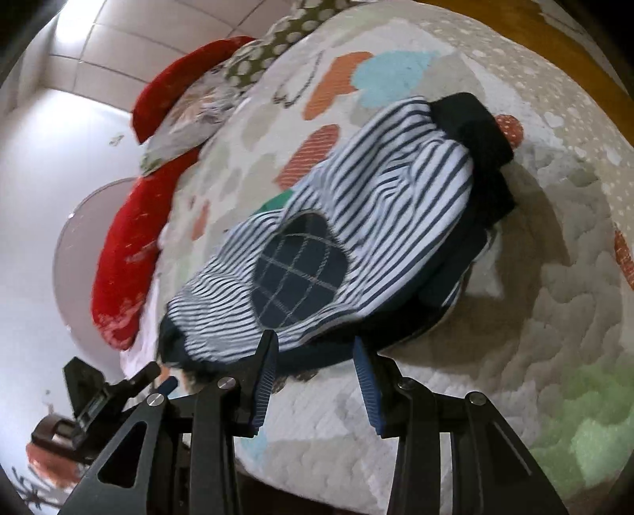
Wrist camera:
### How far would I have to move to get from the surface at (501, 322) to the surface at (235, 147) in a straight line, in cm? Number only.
47.9

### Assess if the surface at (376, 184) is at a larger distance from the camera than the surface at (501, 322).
Yep

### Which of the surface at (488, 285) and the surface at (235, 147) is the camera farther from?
surface at (235, 147)

